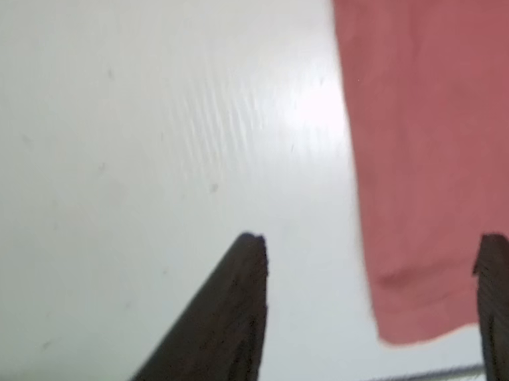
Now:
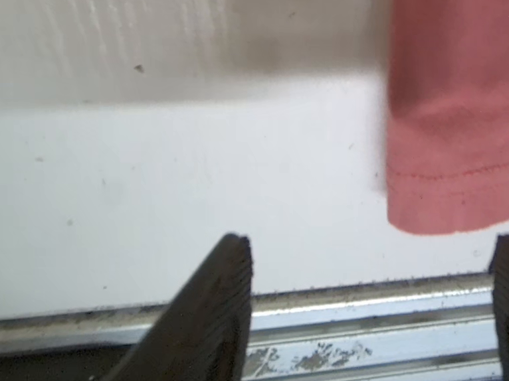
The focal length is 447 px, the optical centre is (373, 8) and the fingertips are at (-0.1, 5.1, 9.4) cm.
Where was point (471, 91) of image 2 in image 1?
[410, 259]
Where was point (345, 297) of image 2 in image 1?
out of view
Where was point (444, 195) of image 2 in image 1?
[405, 321]
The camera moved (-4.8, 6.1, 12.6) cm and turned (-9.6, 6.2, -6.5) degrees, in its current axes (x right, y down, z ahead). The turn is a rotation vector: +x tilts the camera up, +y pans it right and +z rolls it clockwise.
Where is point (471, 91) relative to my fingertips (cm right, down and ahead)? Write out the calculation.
In image 1: (410, 259)
Lens distortion: small
Corrected for the turn = (410, 259) rotated by (9.6, -6.2, 6.5) degrees = (338, 168)
Shift in x = 338 - 471 = -133 px
Pixels from centre = 338 - 373 = -35 px
Depth = (focal length * move right - pixels from centre * move ahead) / shift = (447 * (-4.8) - (-35) * 12.6) / (-133) = (-2145.6 - (-441)) / (-133) = -1704.6 / (-133) = 12.8 cm
Right of the camera = (x - centre x) * depth / focal length = (471 - 373) * 12.8 / 447 = 2.8 cm
Down from the camera = (y - centre y) * depth / focal length = (91 - 8) * 12.8 / 447 = 2.4 cm
Offset = (right, down, depth) - fingertips = (2.8, 2.4, 12.8) - (-0.1, 5.1, 9.4) = (2.9, -2.7, 3.4) cm
Between the fingers? no
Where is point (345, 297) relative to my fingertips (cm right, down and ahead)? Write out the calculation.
In image 1: out of view, so can't triangulate
Depth by eye ≈ 16.9 cm
Right of the camera ≈ -1.1 cm
Down from the camera ≈ 10.2 cm
Offset = (right, down, depth) - fingertips = (-1.1, 10.2, 16.9) - (-0.1, 5.1, 9.4) = (-1.0, 5.1, 7.5) cm
Between the fingers? no
